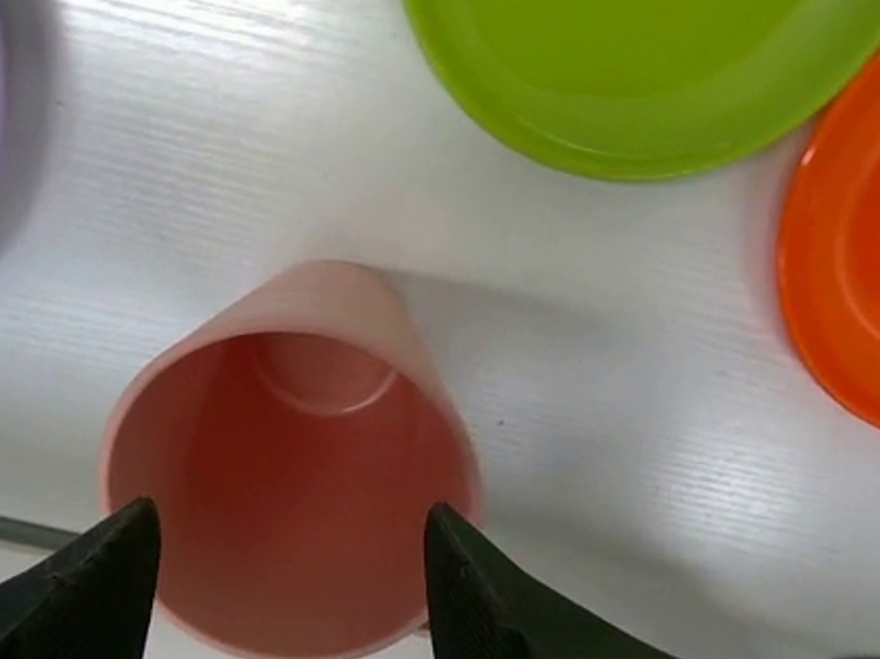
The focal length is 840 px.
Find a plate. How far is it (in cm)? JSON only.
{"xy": [639, 43], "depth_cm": 25.5}
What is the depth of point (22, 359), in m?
0.317
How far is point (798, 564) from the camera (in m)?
0.323
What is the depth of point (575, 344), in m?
0.298
